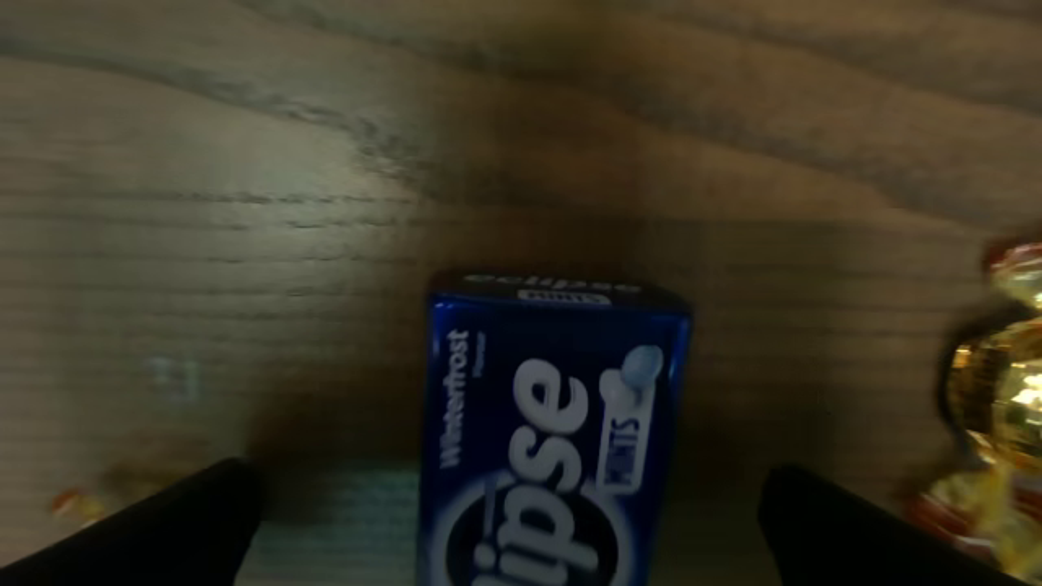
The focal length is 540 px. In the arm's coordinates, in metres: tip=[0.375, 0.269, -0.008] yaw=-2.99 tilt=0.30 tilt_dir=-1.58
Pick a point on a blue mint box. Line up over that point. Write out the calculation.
Blue mint box: at (554, 430)
Where the gripper would land: (519, 461)
Gap right in the image ~ 0.004 m
Gap up in the image ~ 0.017 m
Image right, in the arm's axes = (cos(yaw), sin(yaw)) = (cos(-2.99), sin(-2.99)) = (-0.989, -0.151)
Image up, in the arm's axes = (-sin(yaw), cos(yaw)) = (0.151, -0.989)
Move = gap right * image right + gap up * image up = 0.004 * (-0.989, -0.151) + 0.017 * (0.151, -0.989) = (-0.001, -0.017) m
New position = tip + move = (0.375, 0.269) + (-0.001, -0.017) = (0.374, 0.252) m
Length of the move = sqrt((-0.001)**2 + (-0.017)**2) = 0.017 m
Lined up before the move (within 0.02 m)? 0.017 < 0.02, so yes
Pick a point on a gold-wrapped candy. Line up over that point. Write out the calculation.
Gold-wrapped candy: at (997, 399)
Where the gripper would land: (519, 461)
Gap right in the image ~ 0.085 m
Gap up in the image ~ 0.015 m
Image right, in the arm's axes = (cos(yaw), sin(yaw)) = (cos(-2.99), sin(-2.99)) = (-0.989, -0.151)
Image up, in the arm's axes = (-sin(yaw), cos(yaw)) = (0.151, -0.989)
Move = gap right * image right + gap up * image up = 0.085 * (-0.989, -0.151) + 0.015 * (0.151, -0.989) = (-0.082, -0.028) m
New position = tip + move = (0.375, 0.269) + (-0.082, -0.028) = (0.293, 0.241) m
Length of the move = sqrt((-0.082)**2 + (-0.028)**2) = 0.087 m
Lined up before the move (within 0.02 m)? 0.087 >= 0.02, so no
